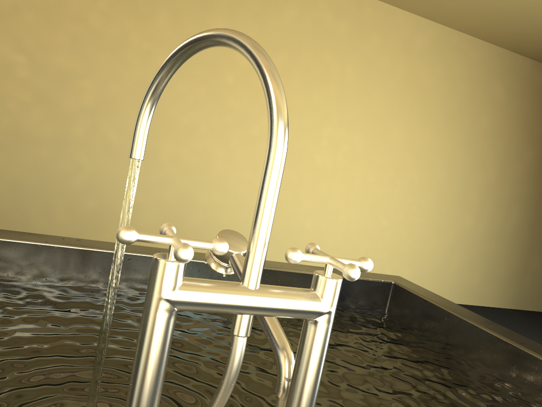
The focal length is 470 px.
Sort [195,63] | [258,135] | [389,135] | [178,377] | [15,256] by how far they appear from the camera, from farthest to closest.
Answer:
[389,135] > [258,135] > [195,63] > [15,256] > [178,377]

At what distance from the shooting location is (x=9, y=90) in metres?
3.23

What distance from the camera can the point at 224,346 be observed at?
1090 millimetres

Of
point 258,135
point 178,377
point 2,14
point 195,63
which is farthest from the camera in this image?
point 258,135

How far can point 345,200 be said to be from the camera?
14.2ft

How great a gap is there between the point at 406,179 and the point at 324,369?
3687mm

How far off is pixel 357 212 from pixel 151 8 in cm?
246

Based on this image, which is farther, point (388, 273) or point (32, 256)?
point (388, 273)

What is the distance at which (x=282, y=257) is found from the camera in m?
4.16

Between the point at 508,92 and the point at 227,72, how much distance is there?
2999 mm

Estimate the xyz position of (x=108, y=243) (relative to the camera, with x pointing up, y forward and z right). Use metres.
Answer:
(-0.14, 1.37, -0.47)

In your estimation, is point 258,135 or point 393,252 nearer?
point 258,135

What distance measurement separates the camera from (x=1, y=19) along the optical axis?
10.4 feet

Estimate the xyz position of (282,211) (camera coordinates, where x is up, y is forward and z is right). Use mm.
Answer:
(-134, 4101, 104)

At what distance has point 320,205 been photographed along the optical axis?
4.23m

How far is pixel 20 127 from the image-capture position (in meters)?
3.29

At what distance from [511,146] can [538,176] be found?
540 millimetres

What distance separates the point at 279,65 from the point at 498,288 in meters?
3.46

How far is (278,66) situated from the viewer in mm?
3904

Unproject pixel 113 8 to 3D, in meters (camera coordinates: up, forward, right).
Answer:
(1.36, 3.39, -1.14)

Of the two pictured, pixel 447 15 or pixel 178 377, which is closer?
pixel 178 377

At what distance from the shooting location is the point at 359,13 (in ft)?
13.4

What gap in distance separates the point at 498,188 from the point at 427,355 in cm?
419
